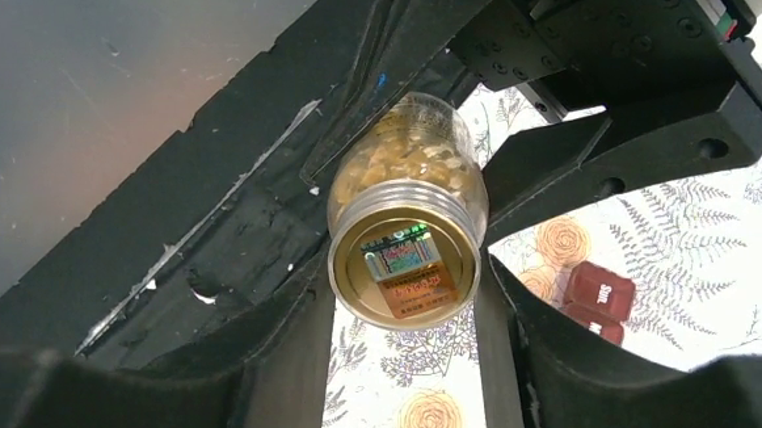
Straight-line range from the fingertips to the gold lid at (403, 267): 1.9 cm.
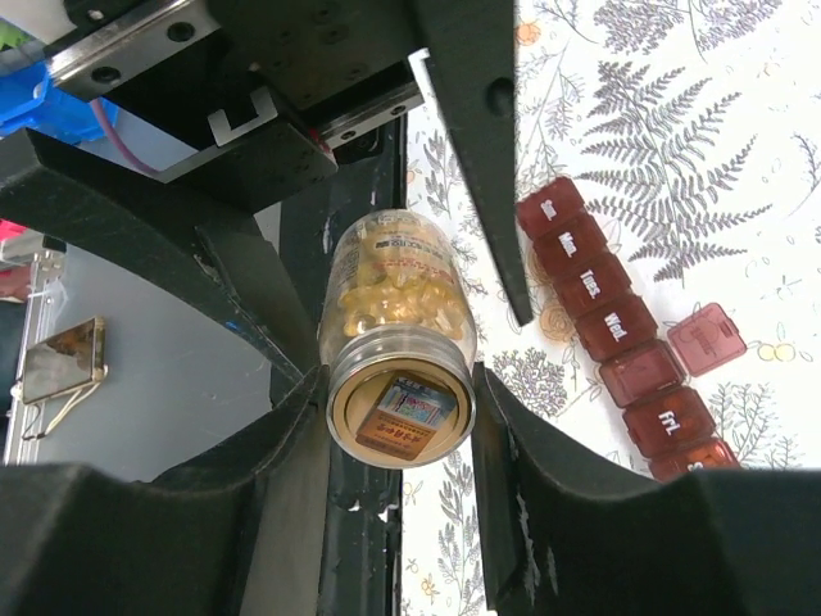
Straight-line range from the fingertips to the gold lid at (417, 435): 1.9 cm.
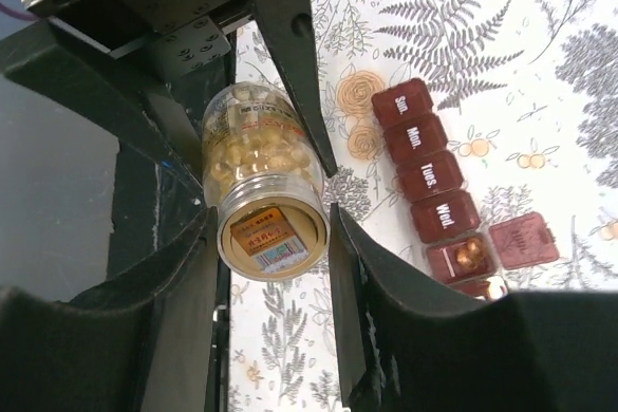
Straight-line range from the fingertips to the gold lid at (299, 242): 1.2 cm.
